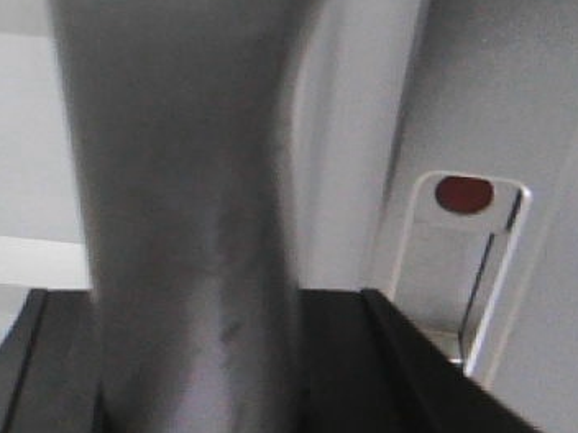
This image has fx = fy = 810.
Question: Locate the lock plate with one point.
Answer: (465, 255)

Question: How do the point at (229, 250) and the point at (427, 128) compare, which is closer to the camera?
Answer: the point at (229, 250)

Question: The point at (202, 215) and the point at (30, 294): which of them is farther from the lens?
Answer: the point at (30, 294)

